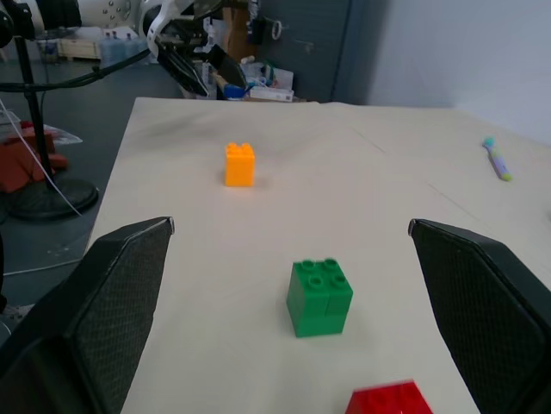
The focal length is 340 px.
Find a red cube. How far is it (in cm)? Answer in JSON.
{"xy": [399, 398], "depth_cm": 14.5}
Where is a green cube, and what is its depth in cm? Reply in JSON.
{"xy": [320, 291], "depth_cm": 20.1}
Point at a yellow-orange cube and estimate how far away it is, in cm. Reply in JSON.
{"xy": [239, 155], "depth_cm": 36.7}
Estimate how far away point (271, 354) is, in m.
0.201
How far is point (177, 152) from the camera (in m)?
0.450
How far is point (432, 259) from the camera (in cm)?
8.9
